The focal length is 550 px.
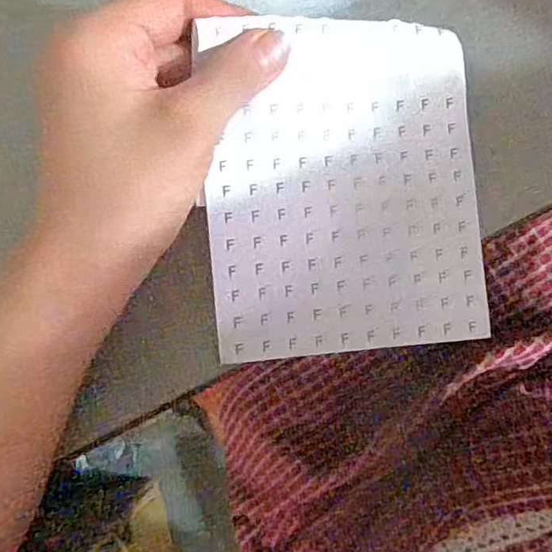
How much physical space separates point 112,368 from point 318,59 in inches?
6.43

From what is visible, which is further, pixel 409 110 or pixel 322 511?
pixel 322 511

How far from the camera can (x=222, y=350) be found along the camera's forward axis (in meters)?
0.248

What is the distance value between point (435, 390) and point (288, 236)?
192mm

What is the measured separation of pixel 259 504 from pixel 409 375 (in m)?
0.151

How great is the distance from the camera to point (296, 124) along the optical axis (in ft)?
0.794

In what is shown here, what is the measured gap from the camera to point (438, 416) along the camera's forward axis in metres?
0.370

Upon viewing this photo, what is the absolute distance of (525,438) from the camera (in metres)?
0.350

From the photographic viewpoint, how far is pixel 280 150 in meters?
0.243

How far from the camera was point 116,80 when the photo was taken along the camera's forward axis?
187mm

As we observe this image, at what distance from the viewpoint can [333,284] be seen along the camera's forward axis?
250mm

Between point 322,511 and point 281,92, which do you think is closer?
point 281,92

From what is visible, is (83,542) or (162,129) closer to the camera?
(162,129)

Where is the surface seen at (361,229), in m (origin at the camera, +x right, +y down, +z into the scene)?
(0.040, -0.021, 0.249)

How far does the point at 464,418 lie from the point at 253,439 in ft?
0.506

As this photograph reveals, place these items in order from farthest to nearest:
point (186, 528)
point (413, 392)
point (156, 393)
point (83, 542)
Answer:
1. point (186, 528)
2. point (83, 542)
3. point (413, 392)
4. point (156, 393)

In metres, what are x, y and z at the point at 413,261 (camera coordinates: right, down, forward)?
(0.064, -0.007, 0.251)

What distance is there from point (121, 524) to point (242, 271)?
72.5 centimetres

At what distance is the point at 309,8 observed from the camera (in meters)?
0.267

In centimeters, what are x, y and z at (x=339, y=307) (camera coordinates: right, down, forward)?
(2.9, 1.4, 25.0)

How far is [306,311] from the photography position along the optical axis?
250 mm

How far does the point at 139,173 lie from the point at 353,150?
10.4 centimetres

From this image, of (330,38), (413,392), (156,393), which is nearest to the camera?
(330,38)
